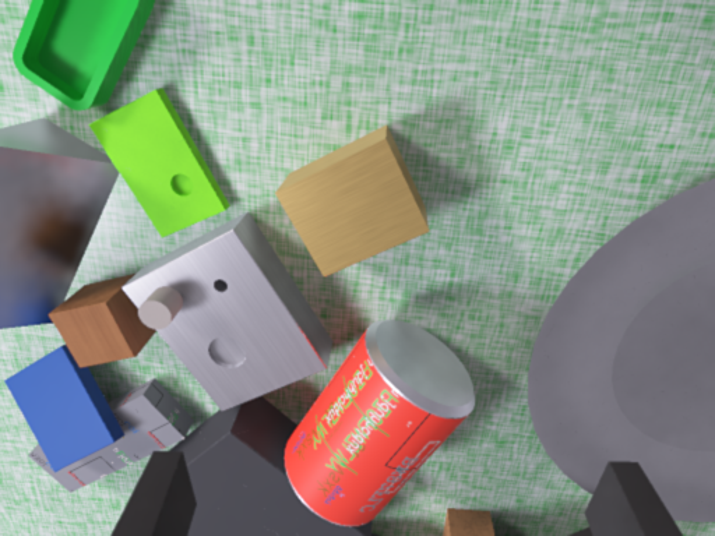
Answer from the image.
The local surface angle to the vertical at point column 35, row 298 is 38 deg.
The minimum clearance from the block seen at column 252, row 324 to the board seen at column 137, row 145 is 0.3 inches.
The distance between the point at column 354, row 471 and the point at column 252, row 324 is 4.0 inches.
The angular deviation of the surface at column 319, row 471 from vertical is 54 deg.
